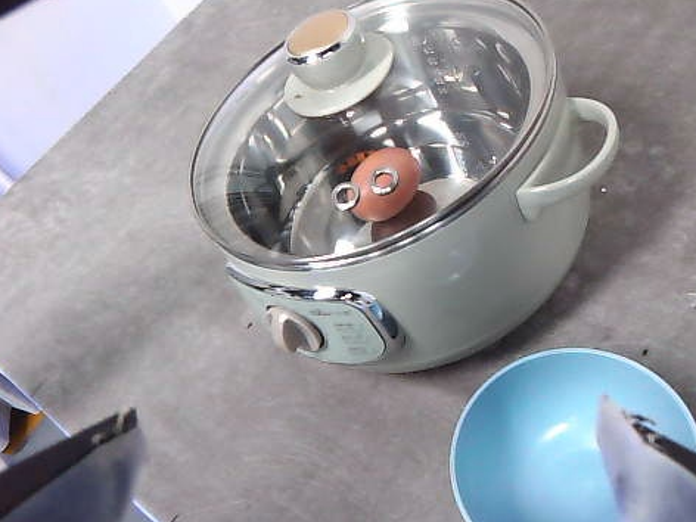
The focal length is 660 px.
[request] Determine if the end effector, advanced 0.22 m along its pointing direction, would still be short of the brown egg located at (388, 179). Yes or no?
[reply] yes
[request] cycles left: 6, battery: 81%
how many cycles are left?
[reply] There are 6 cycles left.
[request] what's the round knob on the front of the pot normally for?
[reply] It's normally turned to switch the cooker on or off and set the heat.
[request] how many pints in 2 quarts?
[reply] 4 pints
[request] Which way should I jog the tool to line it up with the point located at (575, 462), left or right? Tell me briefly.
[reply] For the point located at (575, 462), it's right.
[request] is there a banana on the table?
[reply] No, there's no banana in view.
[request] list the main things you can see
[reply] electric pot, glass lid, egg, blue bowl, gripper fingers, grey tabletop
